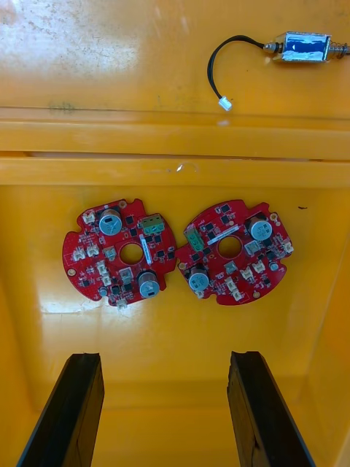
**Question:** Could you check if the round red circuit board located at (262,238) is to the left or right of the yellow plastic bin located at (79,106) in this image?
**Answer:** Right

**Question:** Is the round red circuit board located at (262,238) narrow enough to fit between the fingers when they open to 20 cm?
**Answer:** Yes

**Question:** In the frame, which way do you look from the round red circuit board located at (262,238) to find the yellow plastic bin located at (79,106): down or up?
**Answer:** Up

